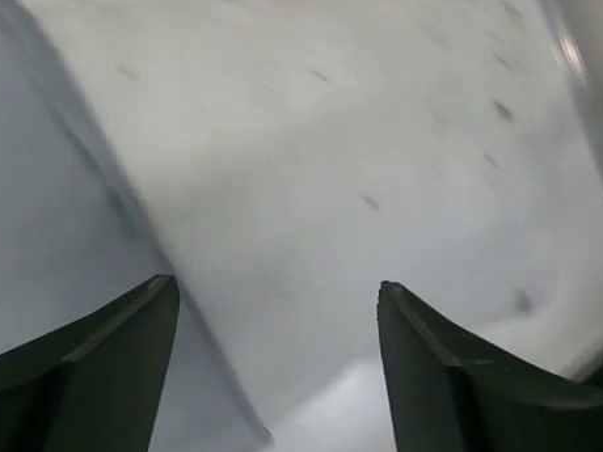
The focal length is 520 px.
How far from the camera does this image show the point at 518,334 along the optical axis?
573 millimetres

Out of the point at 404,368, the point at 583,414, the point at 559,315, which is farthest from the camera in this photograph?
the point at 559,315

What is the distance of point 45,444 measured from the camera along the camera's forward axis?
2.86 inches

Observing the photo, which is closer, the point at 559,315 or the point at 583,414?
the point at 583,414

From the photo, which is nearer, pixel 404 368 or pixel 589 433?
pixel 589 433

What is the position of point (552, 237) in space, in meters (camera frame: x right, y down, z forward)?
(0.295, 0.014, 0.606)

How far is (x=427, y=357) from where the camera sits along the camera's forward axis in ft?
0.305

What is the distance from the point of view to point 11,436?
0.210 ft

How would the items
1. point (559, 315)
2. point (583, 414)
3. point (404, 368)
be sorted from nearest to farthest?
1. point (583, 414)
2. point (404, 368)
3. point (559, 315)

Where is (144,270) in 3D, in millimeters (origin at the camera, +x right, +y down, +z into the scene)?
(-82, 23, 268)

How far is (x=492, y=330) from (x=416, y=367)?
1.635 ft

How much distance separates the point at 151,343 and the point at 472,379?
0.078m

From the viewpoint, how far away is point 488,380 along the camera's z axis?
7.6cm

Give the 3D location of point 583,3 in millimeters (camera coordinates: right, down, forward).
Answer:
(370, -292, 675)

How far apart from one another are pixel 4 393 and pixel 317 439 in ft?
1.453

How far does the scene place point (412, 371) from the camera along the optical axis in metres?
0.106

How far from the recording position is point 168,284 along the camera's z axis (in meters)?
0.142

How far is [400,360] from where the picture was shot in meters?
0.119

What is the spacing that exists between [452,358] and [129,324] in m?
0.066

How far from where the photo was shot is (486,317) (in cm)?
55.6

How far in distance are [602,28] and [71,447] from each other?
79.9cm

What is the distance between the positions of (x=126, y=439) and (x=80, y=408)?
0.087 ft
